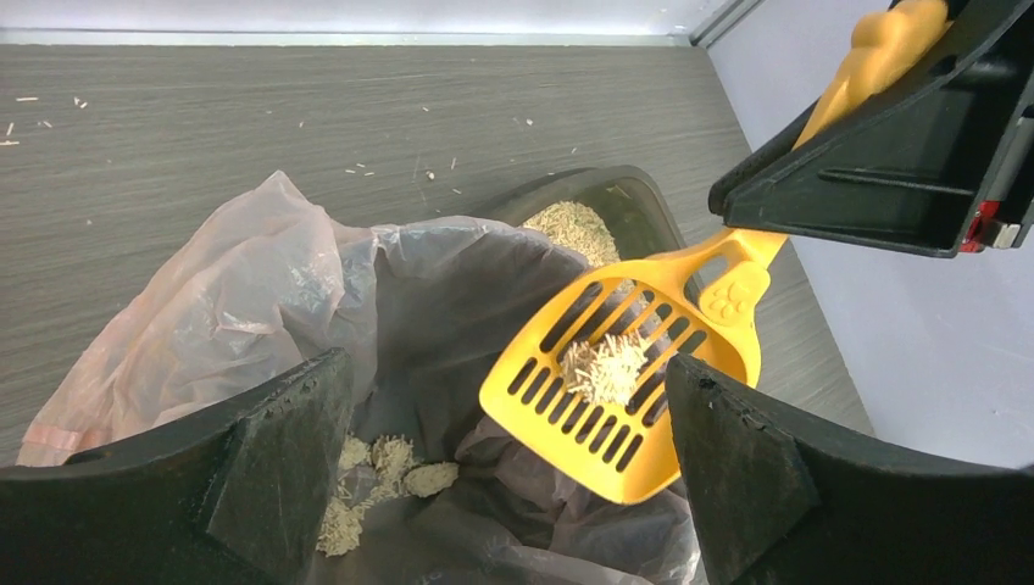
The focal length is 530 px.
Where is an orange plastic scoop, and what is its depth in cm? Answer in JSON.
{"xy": [605, 441], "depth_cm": 25.9}
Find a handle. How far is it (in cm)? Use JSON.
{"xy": [895, 35], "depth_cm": 17.9}
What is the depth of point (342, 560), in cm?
37.8
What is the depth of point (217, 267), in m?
0.185
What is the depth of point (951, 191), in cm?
18.0
